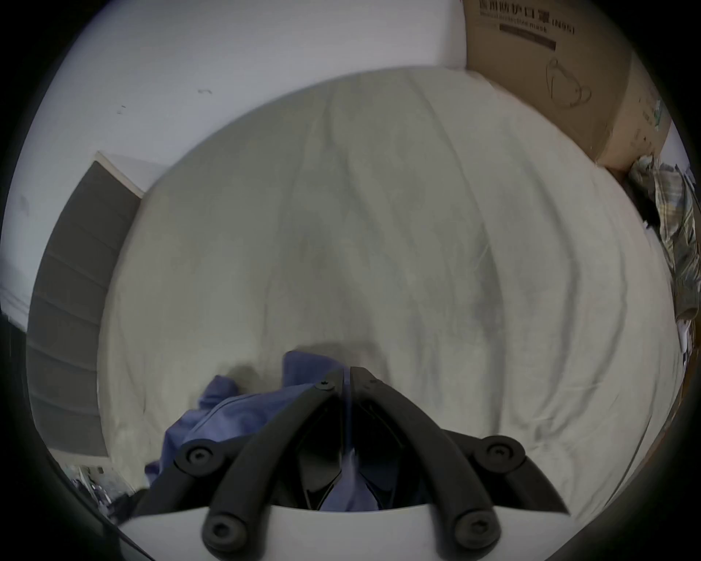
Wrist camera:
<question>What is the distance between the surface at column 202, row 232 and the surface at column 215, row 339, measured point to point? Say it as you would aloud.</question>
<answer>Seven inches</answer>
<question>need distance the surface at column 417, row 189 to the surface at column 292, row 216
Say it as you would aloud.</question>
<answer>Six inches</answer>
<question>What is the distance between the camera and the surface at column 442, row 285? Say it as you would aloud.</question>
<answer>Seven inches</answer>
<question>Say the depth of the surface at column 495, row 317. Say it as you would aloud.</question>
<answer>Six inches</answer>
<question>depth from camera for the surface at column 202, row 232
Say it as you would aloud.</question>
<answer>Eleven inches</answer>
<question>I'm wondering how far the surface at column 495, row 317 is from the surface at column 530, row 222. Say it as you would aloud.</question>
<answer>Five inches</answer>
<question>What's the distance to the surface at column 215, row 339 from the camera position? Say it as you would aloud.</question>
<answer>Eight inches</answer>
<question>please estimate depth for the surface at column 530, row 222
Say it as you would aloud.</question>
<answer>Seven inches</answer>
